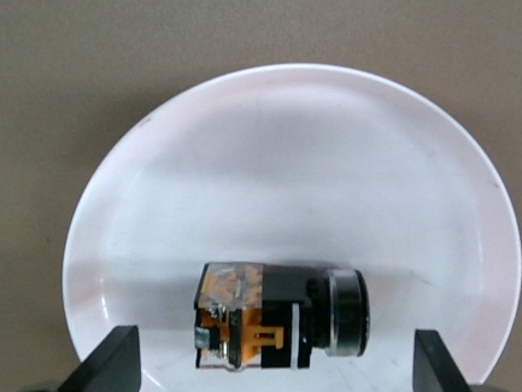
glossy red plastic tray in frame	no
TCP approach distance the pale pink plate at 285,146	3cm
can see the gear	no
